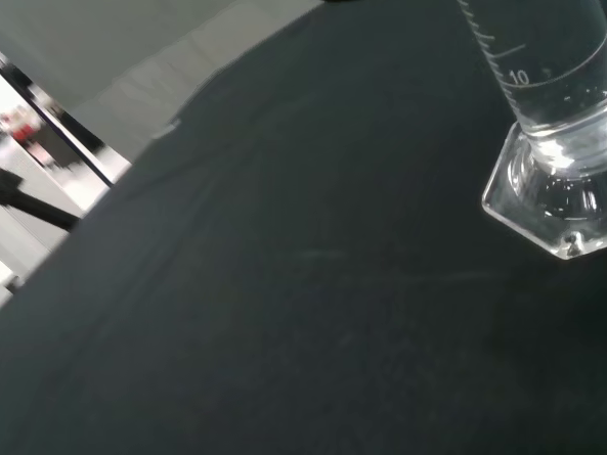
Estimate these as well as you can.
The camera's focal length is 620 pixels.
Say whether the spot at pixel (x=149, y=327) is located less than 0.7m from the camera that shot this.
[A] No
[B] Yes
[B]
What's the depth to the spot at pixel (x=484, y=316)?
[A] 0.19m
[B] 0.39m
[A]
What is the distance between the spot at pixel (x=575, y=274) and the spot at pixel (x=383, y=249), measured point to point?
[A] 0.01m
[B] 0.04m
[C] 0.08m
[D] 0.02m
[C]
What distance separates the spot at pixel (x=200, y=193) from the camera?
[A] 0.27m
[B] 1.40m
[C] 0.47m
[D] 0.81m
[C]
